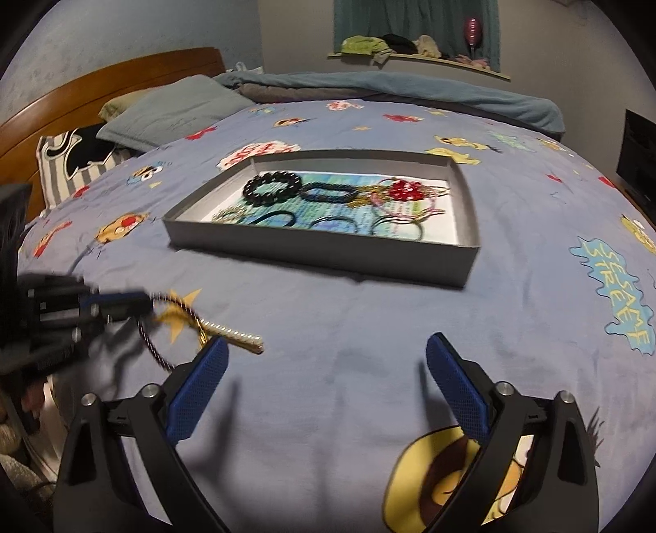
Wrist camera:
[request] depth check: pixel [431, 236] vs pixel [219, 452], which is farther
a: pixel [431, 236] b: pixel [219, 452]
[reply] a
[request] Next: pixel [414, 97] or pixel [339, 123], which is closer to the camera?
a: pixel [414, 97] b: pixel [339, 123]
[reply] b
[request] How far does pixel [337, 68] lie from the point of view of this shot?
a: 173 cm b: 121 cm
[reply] a
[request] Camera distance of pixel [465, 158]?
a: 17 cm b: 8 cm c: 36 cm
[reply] c
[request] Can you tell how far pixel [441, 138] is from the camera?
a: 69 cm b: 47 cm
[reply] b
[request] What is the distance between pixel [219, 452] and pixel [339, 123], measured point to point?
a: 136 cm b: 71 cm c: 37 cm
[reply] b
